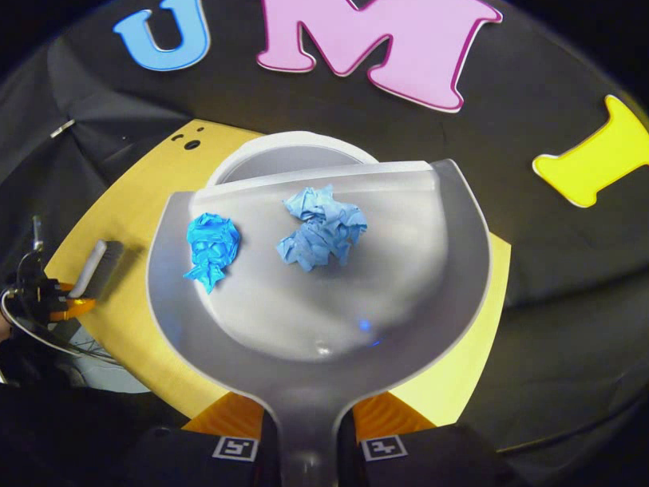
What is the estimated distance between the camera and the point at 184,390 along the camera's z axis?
0.885 ft

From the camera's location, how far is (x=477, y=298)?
95mm

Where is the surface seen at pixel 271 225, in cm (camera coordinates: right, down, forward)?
(-3.4, -1.3, 16.3)

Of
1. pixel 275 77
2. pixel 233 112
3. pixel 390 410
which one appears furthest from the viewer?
pixel 233 112

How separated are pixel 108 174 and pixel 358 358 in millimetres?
938

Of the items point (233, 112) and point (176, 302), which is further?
point (233, 112)

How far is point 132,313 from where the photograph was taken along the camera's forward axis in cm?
31.5

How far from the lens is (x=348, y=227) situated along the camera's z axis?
151 mm

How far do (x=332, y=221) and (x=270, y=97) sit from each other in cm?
33.7

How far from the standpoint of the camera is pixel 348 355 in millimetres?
120

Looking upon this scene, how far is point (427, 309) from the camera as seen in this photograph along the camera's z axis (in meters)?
0.122

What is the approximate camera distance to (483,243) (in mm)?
107

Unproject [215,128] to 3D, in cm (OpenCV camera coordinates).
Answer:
(-24.7, -31.3, 50.4)

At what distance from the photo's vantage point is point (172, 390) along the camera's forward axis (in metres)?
0.267

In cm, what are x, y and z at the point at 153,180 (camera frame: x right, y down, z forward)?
(-35.6, -16.0, 43.9)

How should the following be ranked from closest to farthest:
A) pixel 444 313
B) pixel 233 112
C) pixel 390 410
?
pixel 390 410
pixel 444 313
pixel 233 112

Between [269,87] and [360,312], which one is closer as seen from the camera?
[360,312]

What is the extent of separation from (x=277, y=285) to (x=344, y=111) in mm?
307

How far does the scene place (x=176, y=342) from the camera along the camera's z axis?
9.8cm

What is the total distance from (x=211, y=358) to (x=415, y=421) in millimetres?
97

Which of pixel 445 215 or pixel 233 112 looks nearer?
pixel 445 215

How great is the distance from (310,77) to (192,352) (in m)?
0.360

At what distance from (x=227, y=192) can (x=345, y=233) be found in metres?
0.090
